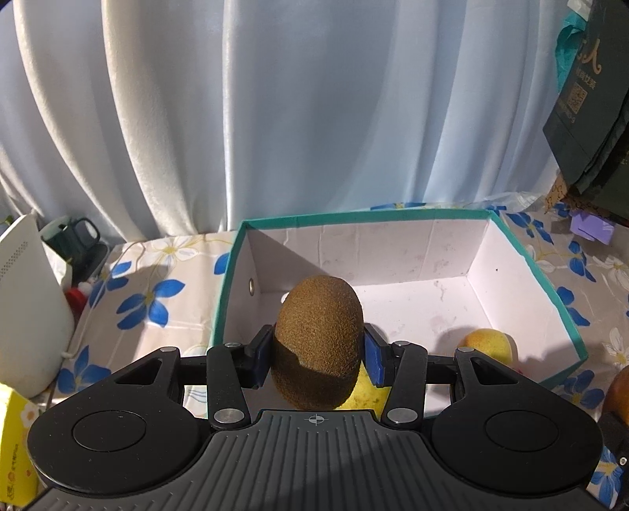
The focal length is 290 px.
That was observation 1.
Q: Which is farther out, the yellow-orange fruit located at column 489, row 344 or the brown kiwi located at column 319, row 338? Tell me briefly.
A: I'd go with the yellow-orange fruit.
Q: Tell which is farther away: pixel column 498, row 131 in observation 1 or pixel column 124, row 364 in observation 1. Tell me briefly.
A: pixel column 498, row 131 in observation 1
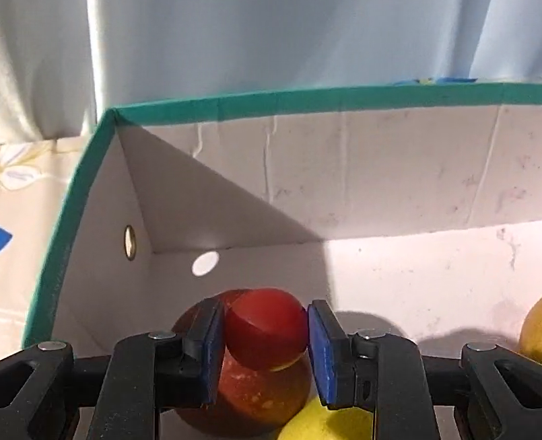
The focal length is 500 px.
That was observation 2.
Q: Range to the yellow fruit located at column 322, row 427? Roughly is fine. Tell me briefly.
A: 17 cm, roughly.
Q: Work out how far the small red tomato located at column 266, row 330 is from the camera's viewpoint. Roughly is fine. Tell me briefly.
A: 13 cm from the camera.
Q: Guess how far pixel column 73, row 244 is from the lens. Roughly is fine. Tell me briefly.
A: 19 cm, roughly.
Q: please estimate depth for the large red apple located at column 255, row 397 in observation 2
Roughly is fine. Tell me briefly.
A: 18 cm from the camera.
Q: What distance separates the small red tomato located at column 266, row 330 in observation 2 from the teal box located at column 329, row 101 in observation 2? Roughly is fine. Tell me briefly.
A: I'd say 14 cm.
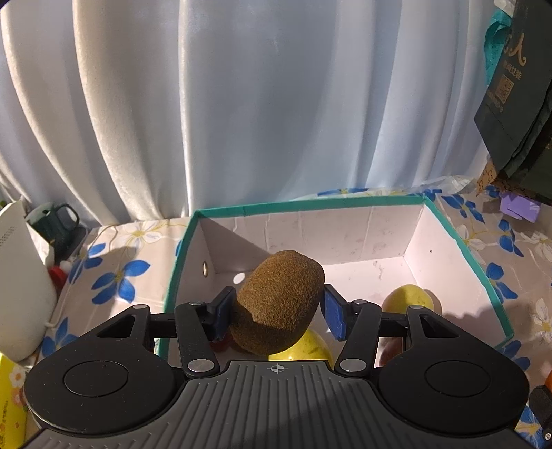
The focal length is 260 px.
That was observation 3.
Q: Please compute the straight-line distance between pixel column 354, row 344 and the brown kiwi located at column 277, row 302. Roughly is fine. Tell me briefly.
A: Roughly 6 cm in a straight line.
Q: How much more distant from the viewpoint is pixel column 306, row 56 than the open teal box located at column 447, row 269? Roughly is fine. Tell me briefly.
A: About 7 cm.
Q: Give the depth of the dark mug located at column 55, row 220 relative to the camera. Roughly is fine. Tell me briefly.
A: About 36 cm.
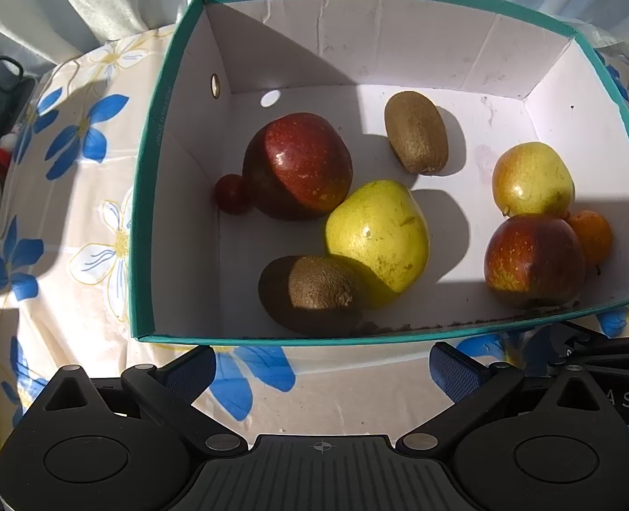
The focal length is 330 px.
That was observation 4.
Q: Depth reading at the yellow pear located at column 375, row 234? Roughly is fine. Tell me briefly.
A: It's about 16 cm away.
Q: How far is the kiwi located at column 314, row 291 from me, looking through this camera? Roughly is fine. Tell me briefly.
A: It's about 15 cm away.
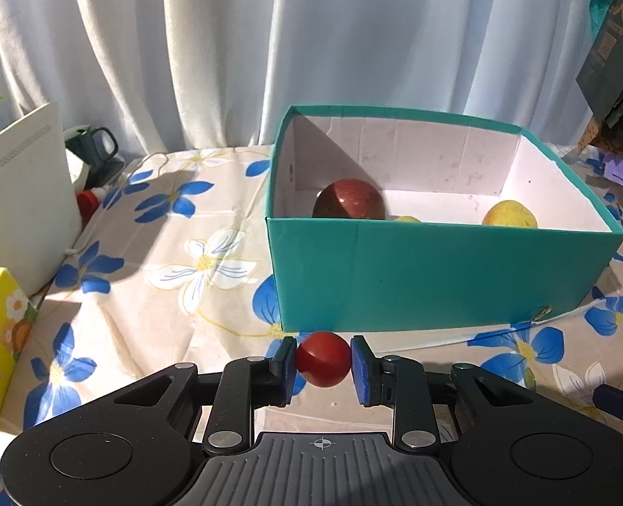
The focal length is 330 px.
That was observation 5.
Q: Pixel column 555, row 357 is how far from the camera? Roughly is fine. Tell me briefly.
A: It's about 22 cm away.
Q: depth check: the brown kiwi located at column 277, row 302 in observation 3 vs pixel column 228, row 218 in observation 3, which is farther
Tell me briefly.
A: Pixel column 228, row 218 in observation 3 is further away.
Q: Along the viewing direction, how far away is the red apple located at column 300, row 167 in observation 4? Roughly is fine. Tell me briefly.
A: Approximately 17 cm.
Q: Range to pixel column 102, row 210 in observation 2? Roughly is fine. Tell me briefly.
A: 22 cm or so.
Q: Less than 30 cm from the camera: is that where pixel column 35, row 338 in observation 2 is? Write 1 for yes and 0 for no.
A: 1
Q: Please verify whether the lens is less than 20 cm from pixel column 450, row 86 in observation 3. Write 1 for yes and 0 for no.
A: 0
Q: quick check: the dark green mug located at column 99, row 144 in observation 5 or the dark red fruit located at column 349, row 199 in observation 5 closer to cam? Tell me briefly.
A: Looks like the dark red fruit.
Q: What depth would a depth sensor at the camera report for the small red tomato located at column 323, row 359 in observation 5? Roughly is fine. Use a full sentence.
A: The small red tomato located at column 323, row 359 in observation 5 sits about 13 cm away.
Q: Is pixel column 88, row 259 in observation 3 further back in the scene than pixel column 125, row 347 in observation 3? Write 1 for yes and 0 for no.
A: 1
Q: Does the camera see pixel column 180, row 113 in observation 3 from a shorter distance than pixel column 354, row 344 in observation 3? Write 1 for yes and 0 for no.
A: 0
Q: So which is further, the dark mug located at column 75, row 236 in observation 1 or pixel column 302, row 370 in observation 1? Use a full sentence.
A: The dark mug located at column 75, row 236 in observation 1 is the more distant one.
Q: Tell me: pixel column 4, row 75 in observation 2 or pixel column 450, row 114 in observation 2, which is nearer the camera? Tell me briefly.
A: Pixel column 450, row 114 in observation 2 is nearer the lens.
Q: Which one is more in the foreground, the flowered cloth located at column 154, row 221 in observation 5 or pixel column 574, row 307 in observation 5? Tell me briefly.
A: Pixel column 574, row 307 in observation 5 is in front.
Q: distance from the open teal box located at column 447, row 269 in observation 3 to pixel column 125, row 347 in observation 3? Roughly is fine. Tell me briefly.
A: About 31 cm, straight-line.
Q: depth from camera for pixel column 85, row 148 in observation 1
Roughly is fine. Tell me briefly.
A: Estimated at 31 cm.
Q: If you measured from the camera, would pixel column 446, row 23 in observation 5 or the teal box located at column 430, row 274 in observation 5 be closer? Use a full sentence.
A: It looks like the teal box located at column 430, row 274 in observation 5 is nearer.
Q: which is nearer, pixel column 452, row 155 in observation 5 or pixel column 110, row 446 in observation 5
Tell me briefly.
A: Going with pixel column 110, row 446 in observation 5.
